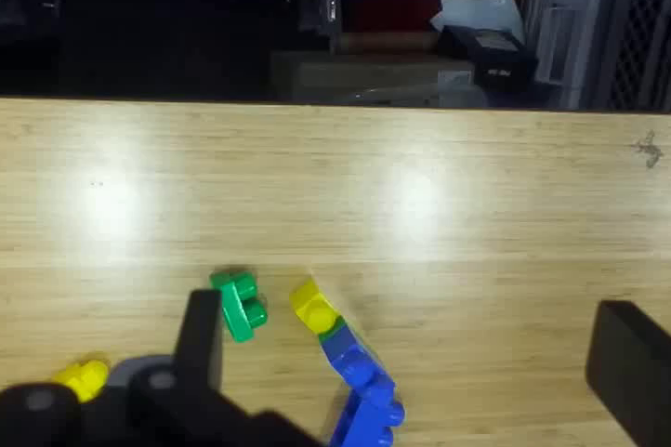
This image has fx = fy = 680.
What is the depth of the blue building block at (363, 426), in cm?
72.9
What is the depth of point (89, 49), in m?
1.480
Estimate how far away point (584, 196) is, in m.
0.700
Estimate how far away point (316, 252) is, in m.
0.673
